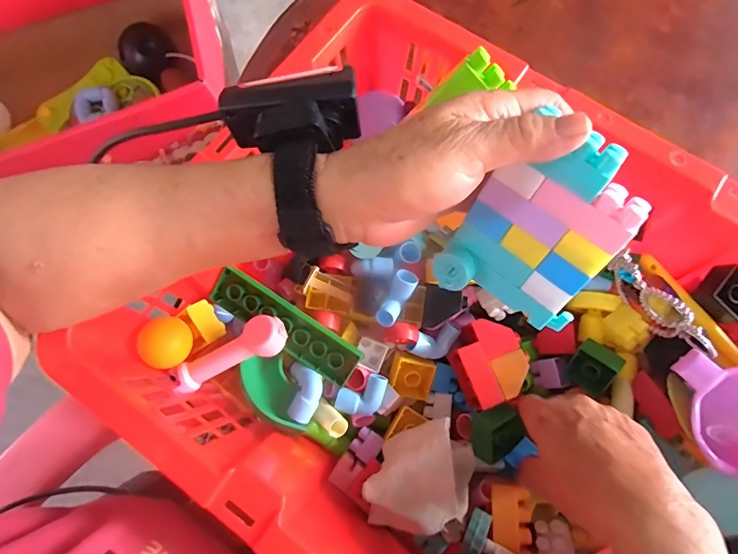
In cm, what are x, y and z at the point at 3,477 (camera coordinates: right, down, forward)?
(-28.5, 15.6, 33.3)

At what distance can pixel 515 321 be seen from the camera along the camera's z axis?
1.251 ft

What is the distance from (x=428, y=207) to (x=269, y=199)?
0.250 feet

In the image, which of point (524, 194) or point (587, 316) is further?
point (587, 316)

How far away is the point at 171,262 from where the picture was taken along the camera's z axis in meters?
0.224

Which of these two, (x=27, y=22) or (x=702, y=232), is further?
(x=27, y=22)

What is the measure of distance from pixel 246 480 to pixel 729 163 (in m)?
0.567

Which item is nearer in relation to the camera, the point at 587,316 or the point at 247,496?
the point at 247,496

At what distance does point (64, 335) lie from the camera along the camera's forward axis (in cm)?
25.2

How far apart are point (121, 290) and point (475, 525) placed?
0.276 m

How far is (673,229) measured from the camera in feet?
1.046

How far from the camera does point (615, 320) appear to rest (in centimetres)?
33.4

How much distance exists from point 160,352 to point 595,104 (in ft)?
1.161

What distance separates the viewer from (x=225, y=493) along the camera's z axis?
0.234 m

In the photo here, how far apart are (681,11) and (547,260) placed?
524 millimetres

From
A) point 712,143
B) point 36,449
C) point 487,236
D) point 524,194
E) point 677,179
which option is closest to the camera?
point 524,194

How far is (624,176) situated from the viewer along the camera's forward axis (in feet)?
1.019

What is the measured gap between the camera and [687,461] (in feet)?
1.054

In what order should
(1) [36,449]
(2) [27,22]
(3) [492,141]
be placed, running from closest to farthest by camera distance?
(3) [492,141], (1) [36,449], (2) [27,22]

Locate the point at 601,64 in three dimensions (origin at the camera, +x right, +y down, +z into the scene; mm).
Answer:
(275, -251, 507)

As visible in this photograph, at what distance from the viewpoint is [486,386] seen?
32.6cm

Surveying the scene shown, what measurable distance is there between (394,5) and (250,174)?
20.9cm

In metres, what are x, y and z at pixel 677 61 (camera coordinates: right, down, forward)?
(0.362, -0.252, 0.504)
